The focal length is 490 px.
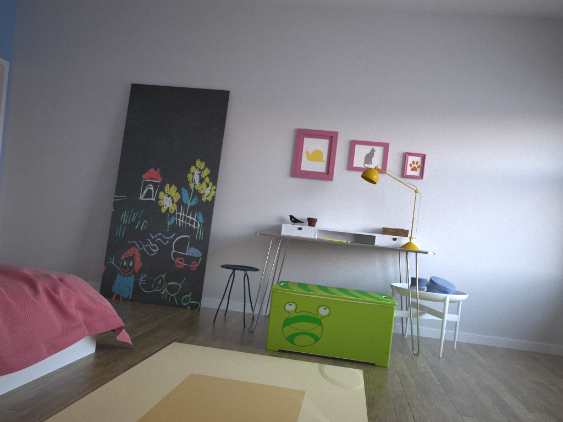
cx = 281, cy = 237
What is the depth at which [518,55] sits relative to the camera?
4161 mm

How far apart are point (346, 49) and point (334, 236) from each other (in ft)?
5.52

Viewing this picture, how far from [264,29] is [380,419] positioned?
3.60 metres

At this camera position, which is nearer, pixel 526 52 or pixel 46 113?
pixel 526 52

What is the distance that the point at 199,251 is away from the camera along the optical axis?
4.37 meters

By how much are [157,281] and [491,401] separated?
290 cm

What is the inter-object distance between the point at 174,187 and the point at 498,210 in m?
2.87

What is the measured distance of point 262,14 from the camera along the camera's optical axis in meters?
4.46

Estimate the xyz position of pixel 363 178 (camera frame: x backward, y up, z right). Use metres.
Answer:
(-4.01, 0.49, 0.67)

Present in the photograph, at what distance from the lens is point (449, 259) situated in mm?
4243

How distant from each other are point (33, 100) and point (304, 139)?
2.71 meters

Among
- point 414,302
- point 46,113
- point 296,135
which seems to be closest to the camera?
point 414,302

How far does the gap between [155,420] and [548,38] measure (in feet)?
14.0

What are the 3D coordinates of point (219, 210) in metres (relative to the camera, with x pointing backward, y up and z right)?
(-4.52, 0.25, -0.58)

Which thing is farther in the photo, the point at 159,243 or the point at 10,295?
the point at 159,243

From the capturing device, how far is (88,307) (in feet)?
8.08

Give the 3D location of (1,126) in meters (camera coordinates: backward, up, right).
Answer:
(-4.76, 1.09, -2.74)

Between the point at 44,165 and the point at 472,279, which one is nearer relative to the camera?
the point at 472,279

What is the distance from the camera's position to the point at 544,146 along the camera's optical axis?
13.6ft

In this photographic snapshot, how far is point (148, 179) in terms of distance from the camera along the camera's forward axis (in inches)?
177

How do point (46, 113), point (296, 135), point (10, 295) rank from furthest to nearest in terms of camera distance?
point (46, 113) > point (296, 135) > point (10, 295)

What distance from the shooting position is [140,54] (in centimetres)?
462

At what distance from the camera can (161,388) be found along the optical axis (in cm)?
227
